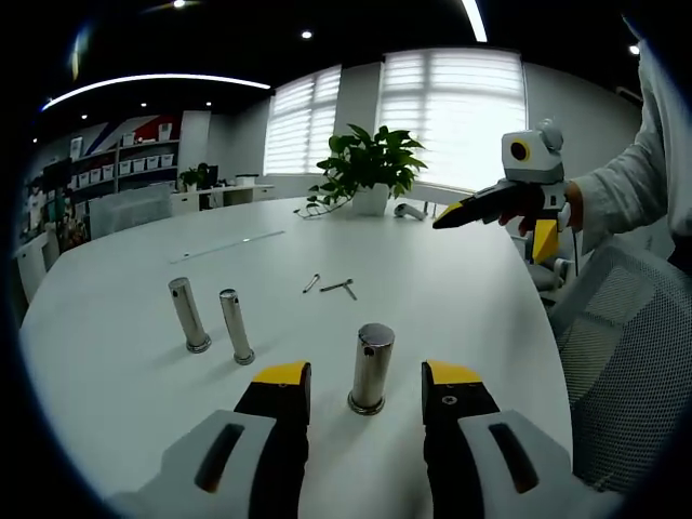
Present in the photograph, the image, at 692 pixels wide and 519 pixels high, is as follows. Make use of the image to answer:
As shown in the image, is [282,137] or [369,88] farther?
[282,137]

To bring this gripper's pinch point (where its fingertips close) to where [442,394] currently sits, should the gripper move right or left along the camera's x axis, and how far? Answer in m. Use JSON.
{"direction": "right", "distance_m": 0.028}

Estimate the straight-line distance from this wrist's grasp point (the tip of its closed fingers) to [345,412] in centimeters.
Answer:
4.5

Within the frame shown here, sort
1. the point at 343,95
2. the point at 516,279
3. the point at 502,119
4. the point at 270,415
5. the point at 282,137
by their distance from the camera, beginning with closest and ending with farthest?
the point at 270,415 → the point at 516,279 → the point at 502,119 → the point at 343,95 → the point at 282,137

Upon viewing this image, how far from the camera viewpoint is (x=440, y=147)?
2.089m

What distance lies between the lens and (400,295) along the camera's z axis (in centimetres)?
28.8

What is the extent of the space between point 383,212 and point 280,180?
3.190 m

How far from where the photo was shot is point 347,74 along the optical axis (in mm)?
2344

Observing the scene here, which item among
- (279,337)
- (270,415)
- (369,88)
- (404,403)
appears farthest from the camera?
(369,88)

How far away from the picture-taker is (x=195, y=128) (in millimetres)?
3294

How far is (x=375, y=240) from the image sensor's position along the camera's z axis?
0.529 meters

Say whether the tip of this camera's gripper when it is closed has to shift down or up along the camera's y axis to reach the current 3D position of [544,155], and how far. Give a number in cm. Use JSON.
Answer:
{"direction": "up", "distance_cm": 17.6}

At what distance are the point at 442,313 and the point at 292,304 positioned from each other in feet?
0.575

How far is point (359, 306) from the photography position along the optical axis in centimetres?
25.7

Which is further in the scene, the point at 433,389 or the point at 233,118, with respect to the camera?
the point at 233,118

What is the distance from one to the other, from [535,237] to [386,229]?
51.4 cm

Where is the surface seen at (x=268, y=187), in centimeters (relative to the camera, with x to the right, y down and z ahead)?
(-135.7, -108.4, 295.6)

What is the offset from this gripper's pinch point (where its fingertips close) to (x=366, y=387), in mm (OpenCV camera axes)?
(-2, 15, 5)

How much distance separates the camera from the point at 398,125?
2255 millimetres

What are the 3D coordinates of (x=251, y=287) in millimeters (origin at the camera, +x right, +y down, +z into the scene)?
(-145, 31, 270)

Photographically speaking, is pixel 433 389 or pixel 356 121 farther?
pixel 356 121

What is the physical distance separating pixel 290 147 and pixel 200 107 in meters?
2.878

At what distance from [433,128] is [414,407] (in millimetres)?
2575

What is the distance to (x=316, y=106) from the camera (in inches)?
110.89

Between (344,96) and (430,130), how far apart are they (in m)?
1.329

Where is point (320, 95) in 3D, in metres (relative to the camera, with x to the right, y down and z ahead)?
(-0.643, -2.529, 2.729)

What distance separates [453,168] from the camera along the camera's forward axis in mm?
2081
